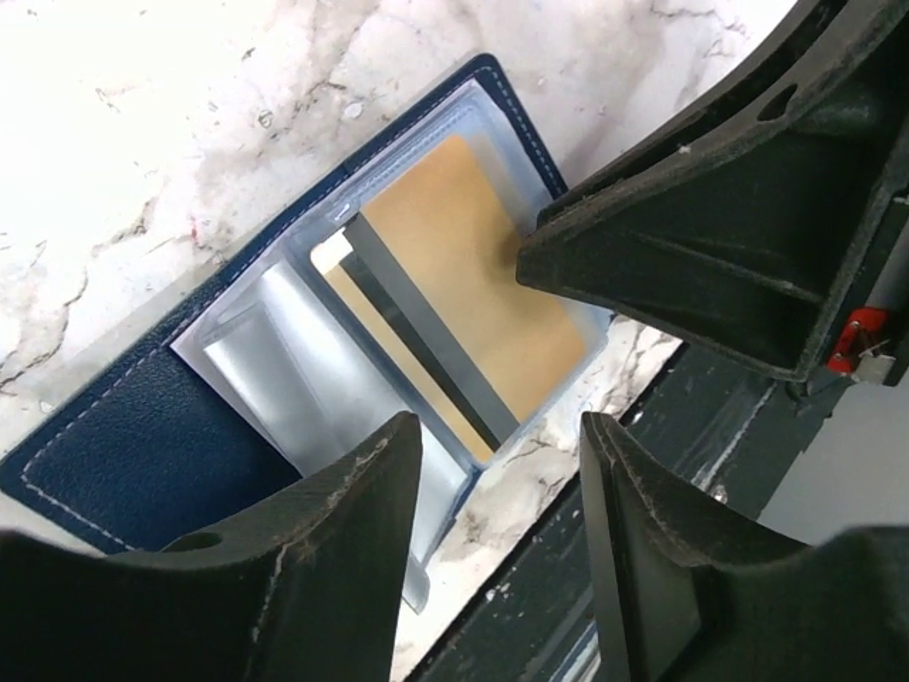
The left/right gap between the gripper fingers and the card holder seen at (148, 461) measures 8cm to the left.
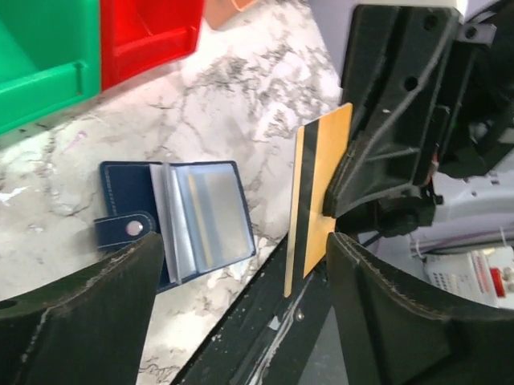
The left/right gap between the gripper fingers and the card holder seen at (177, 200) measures 7cm to the left.
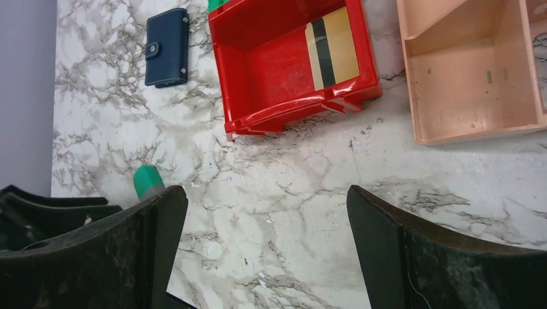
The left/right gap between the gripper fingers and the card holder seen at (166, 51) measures 15cm to the left.
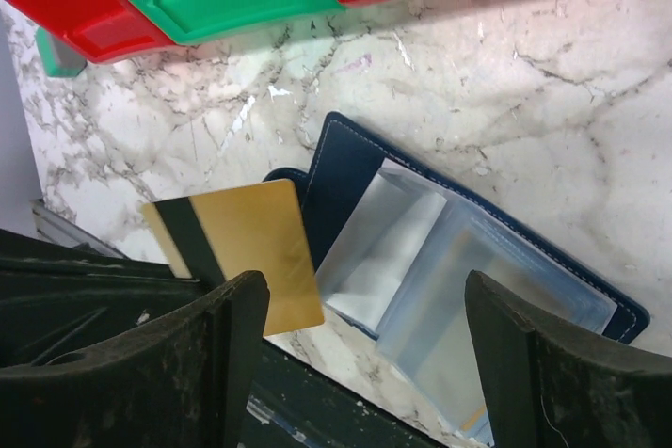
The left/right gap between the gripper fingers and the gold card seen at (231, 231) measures 5cm to the left.
